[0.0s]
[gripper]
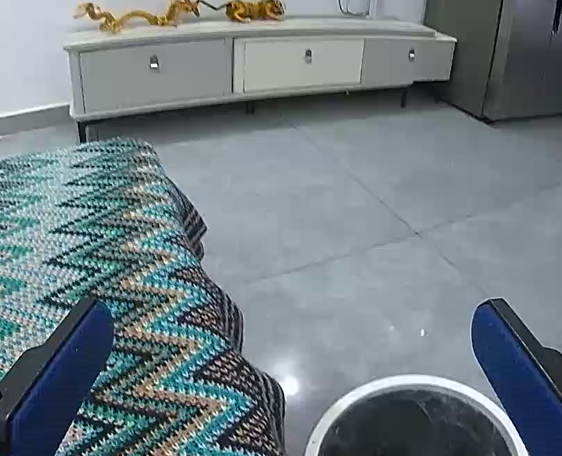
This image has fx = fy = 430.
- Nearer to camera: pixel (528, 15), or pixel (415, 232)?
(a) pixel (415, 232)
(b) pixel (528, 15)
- (a)
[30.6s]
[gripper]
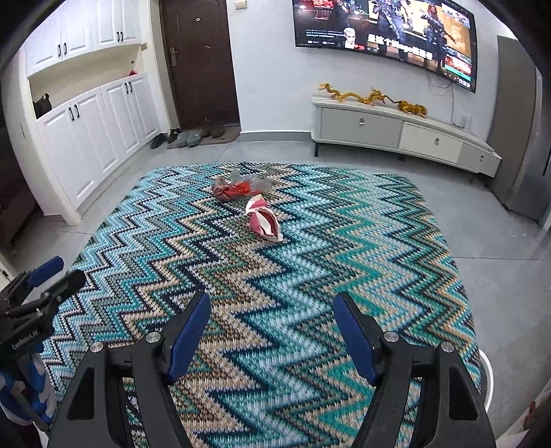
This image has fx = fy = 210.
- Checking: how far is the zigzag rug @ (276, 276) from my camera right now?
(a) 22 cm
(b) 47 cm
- (a)
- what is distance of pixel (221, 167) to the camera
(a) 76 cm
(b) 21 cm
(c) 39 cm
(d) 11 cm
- (c)
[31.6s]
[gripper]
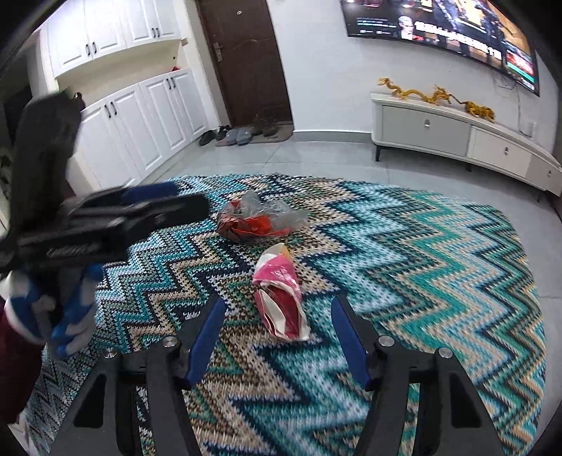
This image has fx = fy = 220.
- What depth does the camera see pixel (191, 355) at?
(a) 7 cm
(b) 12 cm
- (a)
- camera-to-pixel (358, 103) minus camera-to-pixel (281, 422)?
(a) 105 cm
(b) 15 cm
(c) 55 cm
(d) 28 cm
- (a)
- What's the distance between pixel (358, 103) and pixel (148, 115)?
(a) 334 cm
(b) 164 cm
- (b)
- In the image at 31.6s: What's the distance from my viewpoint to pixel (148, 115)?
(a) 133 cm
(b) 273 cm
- (a)
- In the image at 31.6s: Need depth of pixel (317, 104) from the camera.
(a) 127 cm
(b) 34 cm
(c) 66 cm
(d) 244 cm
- (a)
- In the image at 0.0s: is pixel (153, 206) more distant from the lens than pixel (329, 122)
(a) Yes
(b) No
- (b)
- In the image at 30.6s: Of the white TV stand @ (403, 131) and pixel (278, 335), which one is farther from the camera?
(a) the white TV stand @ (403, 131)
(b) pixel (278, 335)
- (a)
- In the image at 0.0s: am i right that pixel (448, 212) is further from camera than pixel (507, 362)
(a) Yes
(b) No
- (a)
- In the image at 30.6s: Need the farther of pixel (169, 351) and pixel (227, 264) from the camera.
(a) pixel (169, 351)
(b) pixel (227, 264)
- (b)
